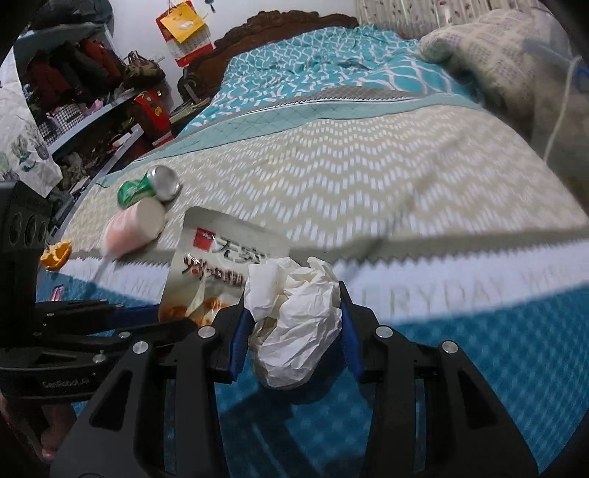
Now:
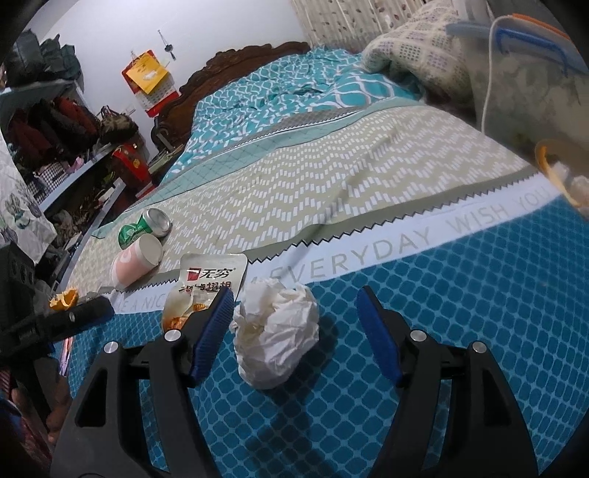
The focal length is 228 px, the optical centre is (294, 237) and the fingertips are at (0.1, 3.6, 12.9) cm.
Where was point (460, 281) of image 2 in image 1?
[521, 354]
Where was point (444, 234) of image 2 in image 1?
[517, 290]
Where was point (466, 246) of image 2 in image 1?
[535, 312]
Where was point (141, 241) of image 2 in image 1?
[140, 207]
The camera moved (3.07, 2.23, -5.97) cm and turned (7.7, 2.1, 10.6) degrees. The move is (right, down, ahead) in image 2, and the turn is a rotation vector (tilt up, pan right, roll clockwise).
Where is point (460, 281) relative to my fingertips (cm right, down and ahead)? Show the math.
Same point in image 1: (521, 354)
Lens distortion: too large to triangulate
Estimated depth ≈ 12.4 cm
Right of the camera ≈ 11.4 cm
Down from the camera ≈ 3.1 cm
Offset = (right, down, depth) - fingertips = (11.4, 3.1, 12.4) - (0.1, 3.6, 12.9) = (11.3, -0.5, -0.5) cm
Between the fingers? no
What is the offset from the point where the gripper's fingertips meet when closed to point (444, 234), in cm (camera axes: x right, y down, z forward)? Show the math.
Same point in image 1: (517, 290)
Lens distortion: too large to triangulate
Estimated depth ≈ 15.4 cm
Right of the camera ≈ 12.0 cm
Down from the camera ≈ -0.2 cm
Offset = (right, down, depth) - fingertips = (12.0, -0.2, 15.4) - (0.1, 3.6, 12.9) = (11.9, -3.8, 2.5) cm
Between the fingers? no
